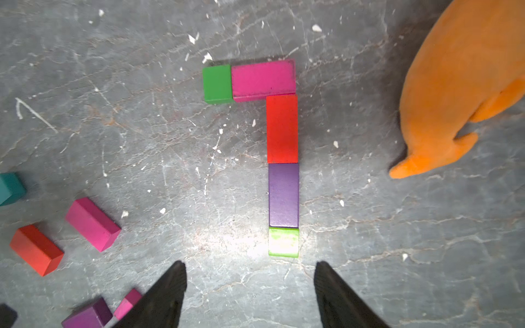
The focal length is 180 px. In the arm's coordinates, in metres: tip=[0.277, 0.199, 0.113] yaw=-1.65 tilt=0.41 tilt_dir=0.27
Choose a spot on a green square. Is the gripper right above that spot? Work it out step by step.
Green square: pixel (217, 83)
Spot straight below the gripper: (268, 210)
Gap right in the picture ≈ -0.051 m
Gap up in the picture ≈ 0.116 m
Picture right, in the arm's axes = (cos(yaw), sin(yaw)) = (cos(-1.65), sin(-1.65)) = (-0.079, -0.997)
Picture up, in the arm's axes = (-sin(yaw), cos(yaw)) = (0.997, -0.079)
Move = gap right · picture right + gap up · picture up = -0.051 · (-0.079, -0.997) + 0.116 · (0.997, -0.079) = (0.120, 0.042) m
New position = tip + move = (0.277, 0.199) + (0.120, 0.042) = (0.397, 0.241) m
Distance to move = √(0.120² + 0.042²) = 0.127 m
Lined up (within 0.02 m)? 0.127 ≥ 0.02, so no
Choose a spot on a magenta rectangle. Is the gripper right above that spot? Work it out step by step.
Magenta rectangle: pixel (263, 79)
Spot straight below the gripper: (268, 210)
Gap right in the picture ≈ -0.006 m
Gap up in the picture ≈ 0.118 m
Picture right, in the arm's axes = (cos(yaw), sin(yaw)) = (cos(-1.65), sin(-1.65)) = (-0.079, -0.997)
Picture up, in the arm's axes = (-sin(yaw), cos(yaw)) = (0.997, -0.079)
Move = gap right · picture right + gap up · picture up = -0.006 · (-0.079, -0.997) + 0.118 · (0.997, -0.079) = (0.118, -0.003) m
New position = tip + move = (0.277, 0.199) + (0.118, -0.003) = (0.395, 0.196) m
Distance to move = √(0.118² + (-0.003)²) = 0.118 m
Lined up (within 0.02 m)? 0.118 ≥ 0.02, so no
